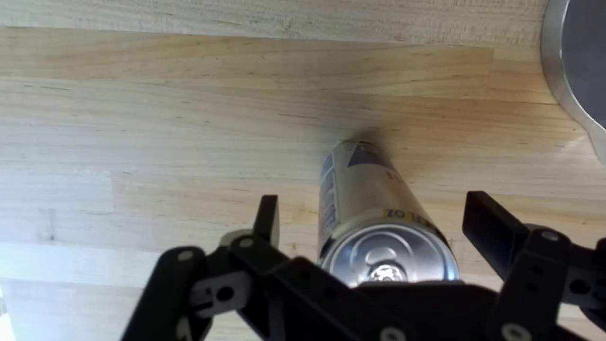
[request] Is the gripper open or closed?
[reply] The gripper is open.
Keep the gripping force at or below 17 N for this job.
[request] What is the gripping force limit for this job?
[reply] The gripping force limit is 17 N.
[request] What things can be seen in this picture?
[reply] A drink can, black gripper fingers, a wooden surface, and part of a grey rounded object
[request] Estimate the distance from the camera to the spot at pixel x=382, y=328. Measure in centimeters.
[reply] 7.2 centimeters
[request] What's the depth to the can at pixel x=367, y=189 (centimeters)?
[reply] 16.0 centimeters
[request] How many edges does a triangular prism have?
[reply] Nine edges
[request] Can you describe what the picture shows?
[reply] A silver and blue drink can sits on a light wooden surface between the black fingers of a gripper, with part of a grey rounded object at the upper right.
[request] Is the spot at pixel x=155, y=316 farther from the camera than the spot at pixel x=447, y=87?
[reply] nope
